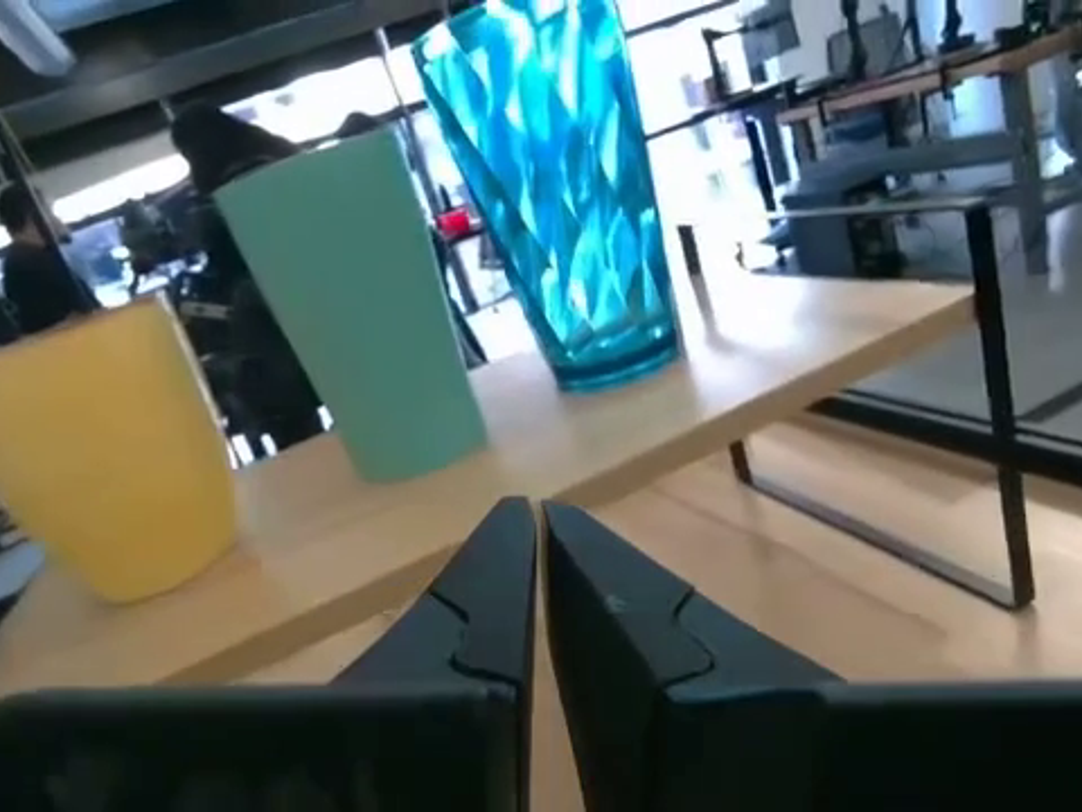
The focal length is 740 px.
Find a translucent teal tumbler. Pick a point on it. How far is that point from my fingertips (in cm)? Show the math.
Where the fingertips would meet: pixel (555, 532), depth: about 10.9 cm
Translucent teal tumbler: pixel (524, 68), depth: about 28.4 cm
Ahead = object depth - fingertip depth = 28.4 - 10.9 = 17.5 cm
Right of the fingertips: about 0.5 cm
Down from the fingertips: about -15.0 cm
Total distance = sqrt(ahead^2 + right^2 + down^2) = sqrt(17.5^2 + 0.5^2 + (-15.0)^2) = 23.1 cm
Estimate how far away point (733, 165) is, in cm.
384.5
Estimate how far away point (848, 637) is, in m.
0.333
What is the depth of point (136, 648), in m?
0.234
